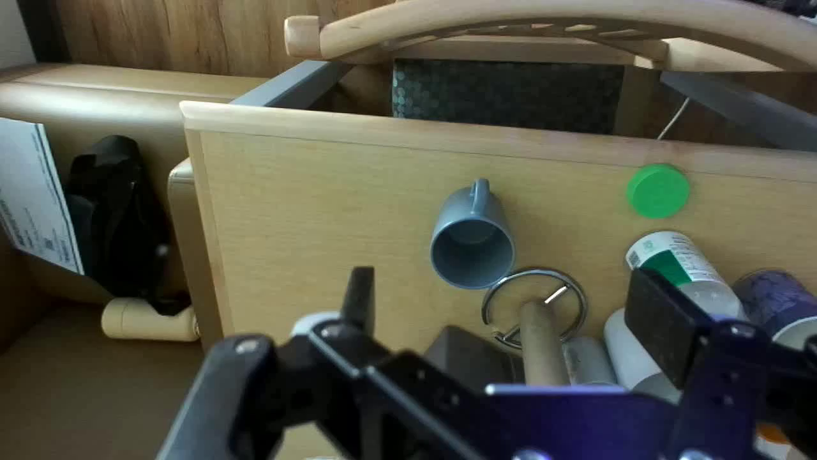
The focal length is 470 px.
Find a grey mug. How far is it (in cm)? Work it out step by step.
Position in the image: (472, 243)
Edges: (451, 194), (485, 288)
Span in the image = √((485 − 451)² + (288 − 194)²) = 100 px
Actual span ≈ 11.2 cm
Depth = focal length × actual span / span in the image = 470 × 11.2 / 100 = 52.6 cm
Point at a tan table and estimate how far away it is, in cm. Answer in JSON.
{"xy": [318, 211], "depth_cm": 57.3}
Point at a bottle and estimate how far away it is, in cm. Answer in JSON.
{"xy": [673, 252], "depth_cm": 49.8}
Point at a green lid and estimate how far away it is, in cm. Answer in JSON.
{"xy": [658, 191], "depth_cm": 50.8}
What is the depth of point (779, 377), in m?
0.11
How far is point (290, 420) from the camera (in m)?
0.12
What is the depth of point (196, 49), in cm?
123.5
